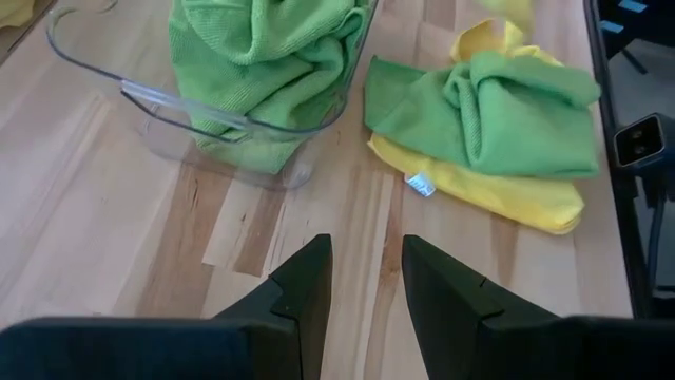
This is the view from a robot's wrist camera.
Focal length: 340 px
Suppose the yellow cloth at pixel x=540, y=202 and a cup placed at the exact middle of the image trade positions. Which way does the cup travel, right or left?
right
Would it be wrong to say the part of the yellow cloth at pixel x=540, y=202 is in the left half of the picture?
yes
